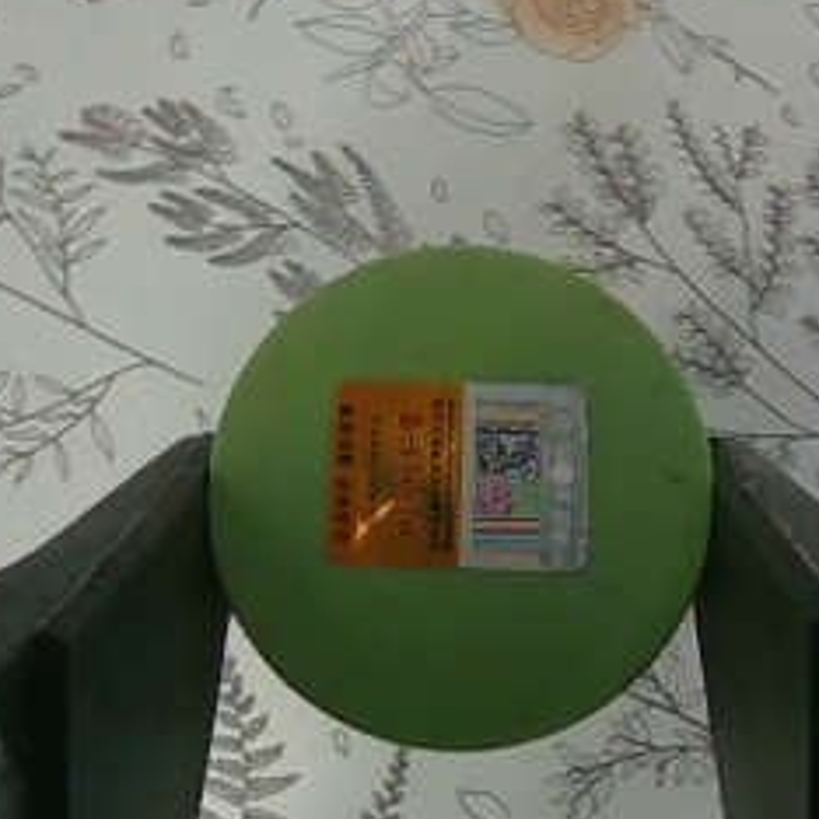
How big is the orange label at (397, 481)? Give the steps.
Actual size: about 1.7 cm
Opposite edges: (397, 383), (397, 565)
Size in the image = 565 - 383 = 182 px
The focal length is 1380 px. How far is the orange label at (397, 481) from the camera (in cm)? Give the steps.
Distance = focal length * actual size / size in the image = 1380 * 1.7 / 182 = 12.9 cm
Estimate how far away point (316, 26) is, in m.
0.28
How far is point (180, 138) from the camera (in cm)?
27.0
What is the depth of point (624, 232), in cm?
27.4
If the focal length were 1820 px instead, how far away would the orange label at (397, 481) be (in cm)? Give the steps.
Distance = focal length * actual size / size in the image = 1820 * 1.7 / 182 = 17.0 cm
